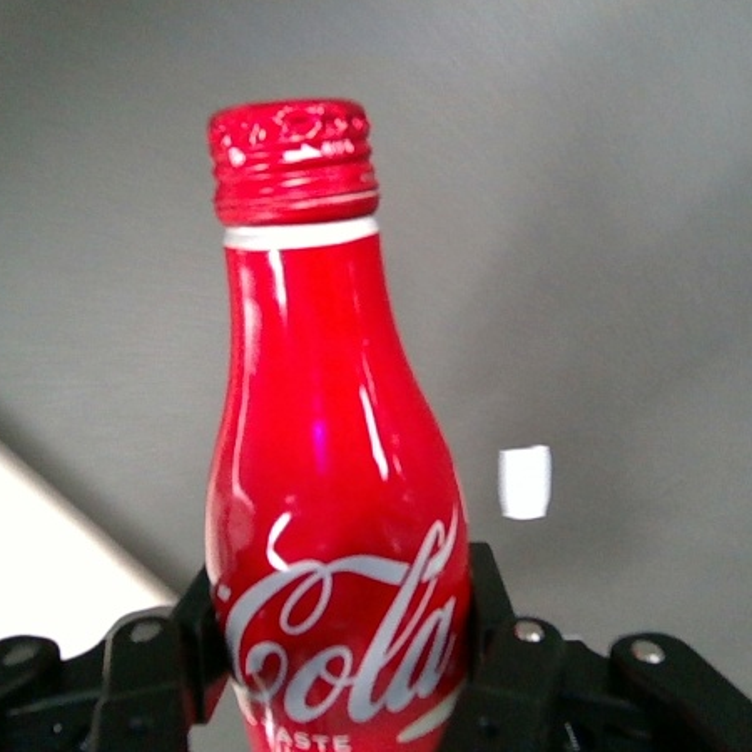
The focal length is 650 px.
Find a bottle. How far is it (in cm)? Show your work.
Location: (336, 533)
Opposite edges: (221, 426), (436, 426)
Apparent size = 436 - 221 = 215 px
Real size ~ 3.8 cm
Distance = focal length * real size / apparent size = 650 * 3.8 / 215 = 11.5 cm
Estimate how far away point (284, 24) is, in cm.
23.4
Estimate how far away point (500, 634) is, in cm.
10.6
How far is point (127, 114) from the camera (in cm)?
24.3
